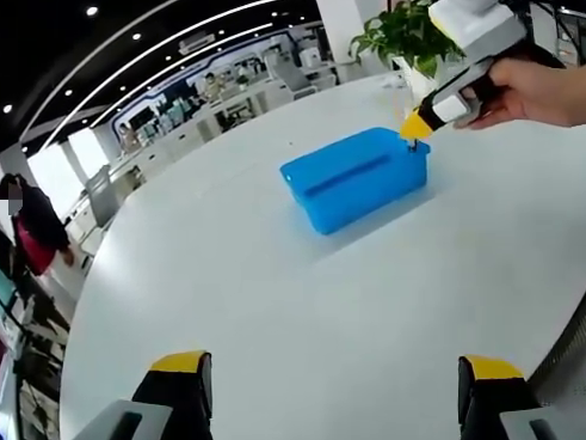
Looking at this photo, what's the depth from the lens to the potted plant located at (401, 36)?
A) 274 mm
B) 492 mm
B
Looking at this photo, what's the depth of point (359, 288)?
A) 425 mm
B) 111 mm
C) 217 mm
C
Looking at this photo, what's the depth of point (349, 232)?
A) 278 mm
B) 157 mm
A
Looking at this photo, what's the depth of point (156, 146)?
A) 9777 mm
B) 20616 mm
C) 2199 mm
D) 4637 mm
C
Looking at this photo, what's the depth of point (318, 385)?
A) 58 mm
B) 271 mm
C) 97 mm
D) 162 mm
D
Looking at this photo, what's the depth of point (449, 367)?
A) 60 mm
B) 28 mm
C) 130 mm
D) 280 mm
C
